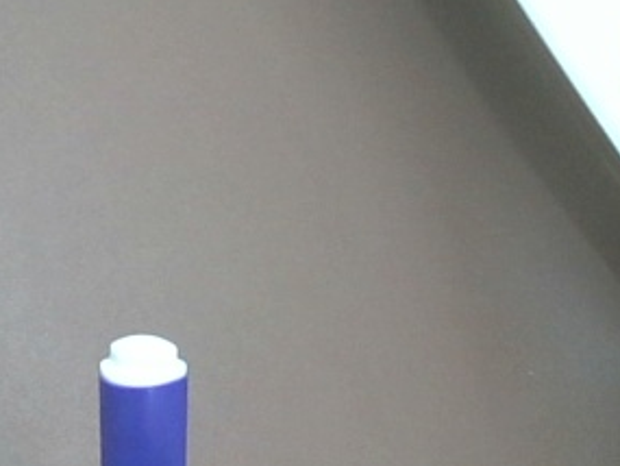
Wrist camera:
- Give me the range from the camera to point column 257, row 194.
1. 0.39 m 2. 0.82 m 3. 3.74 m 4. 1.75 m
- 1. 0.39 m
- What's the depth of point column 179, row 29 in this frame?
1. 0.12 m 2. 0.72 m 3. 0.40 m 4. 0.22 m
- 3. 0.40 m
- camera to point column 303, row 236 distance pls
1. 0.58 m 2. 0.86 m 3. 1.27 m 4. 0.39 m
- 4. 0.39 m
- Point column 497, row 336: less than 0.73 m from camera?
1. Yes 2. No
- 1. Yes
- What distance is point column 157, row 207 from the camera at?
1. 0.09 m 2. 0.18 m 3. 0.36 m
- 3. 0.36 m
